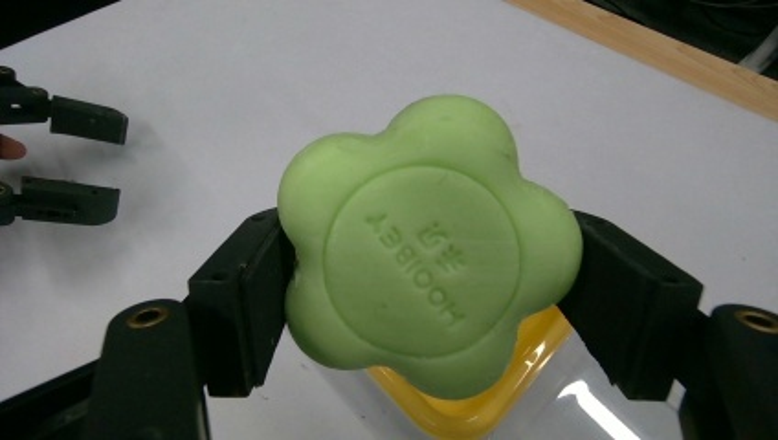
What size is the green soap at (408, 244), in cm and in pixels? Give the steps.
Physical size ≈ 5.7 cm
Edge pixels: (328, 135), (503, 371)
Apparent size = √((503 - 328)² + (371 - 135)²) = 294 px
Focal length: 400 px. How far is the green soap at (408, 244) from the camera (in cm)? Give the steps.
Depth = focal length × physical size / apparent size = 400 × 5.7 / 294 = 7.8 cm
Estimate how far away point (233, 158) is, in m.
0.269
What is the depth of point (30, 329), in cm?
21.0
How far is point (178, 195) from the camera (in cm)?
25.4
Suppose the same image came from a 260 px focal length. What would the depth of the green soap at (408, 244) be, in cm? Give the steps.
Depth = focal length × physical size / apparent size = 260 × 5.7 / 294 = 5.0 cm
